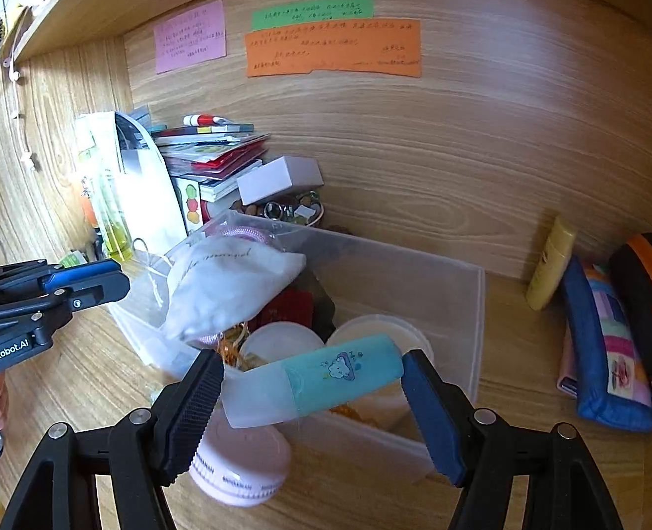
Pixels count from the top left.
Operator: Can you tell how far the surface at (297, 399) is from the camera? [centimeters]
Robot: roughly 10.6cm
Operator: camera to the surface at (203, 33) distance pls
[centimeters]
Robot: roughly 30.5cm
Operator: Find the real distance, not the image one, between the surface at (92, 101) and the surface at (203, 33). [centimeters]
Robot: roughly 22.0cm
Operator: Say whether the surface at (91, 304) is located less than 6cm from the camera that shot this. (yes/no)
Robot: no
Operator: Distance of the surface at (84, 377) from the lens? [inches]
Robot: roughly 8.7in
